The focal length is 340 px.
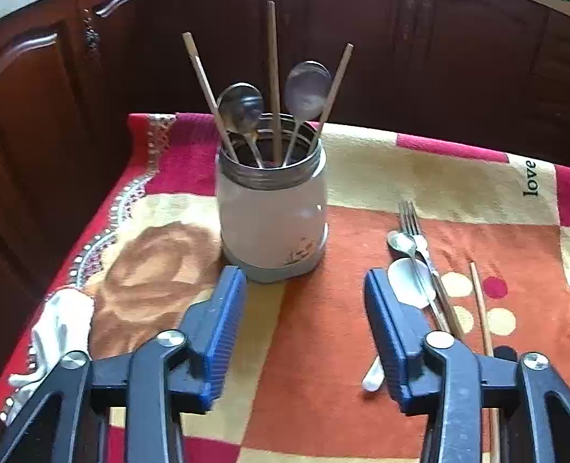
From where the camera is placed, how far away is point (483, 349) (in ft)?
0.86

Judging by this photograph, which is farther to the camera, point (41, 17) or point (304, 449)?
point (41, 17)

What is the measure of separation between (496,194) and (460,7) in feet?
2.33

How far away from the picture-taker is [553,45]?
658 mm

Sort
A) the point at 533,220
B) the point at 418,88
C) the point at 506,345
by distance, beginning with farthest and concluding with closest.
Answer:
the point at 418,88 → the point at 533,220 → the point at 506,345

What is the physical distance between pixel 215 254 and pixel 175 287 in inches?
2.13

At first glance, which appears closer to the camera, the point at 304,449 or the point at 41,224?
the point at 304,449

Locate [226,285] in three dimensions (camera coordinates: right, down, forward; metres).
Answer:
(-0.020, 0.018, 0.111)

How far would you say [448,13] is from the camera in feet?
2.37

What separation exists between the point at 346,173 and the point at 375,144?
0.05 meters

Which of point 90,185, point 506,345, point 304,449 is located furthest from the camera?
point 90,185

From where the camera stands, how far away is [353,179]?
38.6 centimetres

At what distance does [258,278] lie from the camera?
31.5 cm

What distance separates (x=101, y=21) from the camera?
0.66 m

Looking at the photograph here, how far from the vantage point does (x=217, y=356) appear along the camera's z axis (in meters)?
0.08

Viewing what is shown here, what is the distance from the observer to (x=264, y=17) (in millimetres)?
872

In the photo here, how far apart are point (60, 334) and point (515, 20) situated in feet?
3.89

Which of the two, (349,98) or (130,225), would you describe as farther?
(349,98)

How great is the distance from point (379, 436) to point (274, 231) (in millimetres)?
188

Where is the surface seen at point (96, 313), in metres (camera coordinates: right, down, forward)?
(-0.188, 0.086, 0.292)

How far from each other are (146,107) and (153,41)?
0.760 feet

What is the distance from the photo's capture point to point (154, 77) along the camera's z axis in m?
1.02

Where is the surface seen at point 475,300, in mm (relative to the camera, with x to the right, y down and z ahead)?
(192, 75, 298)
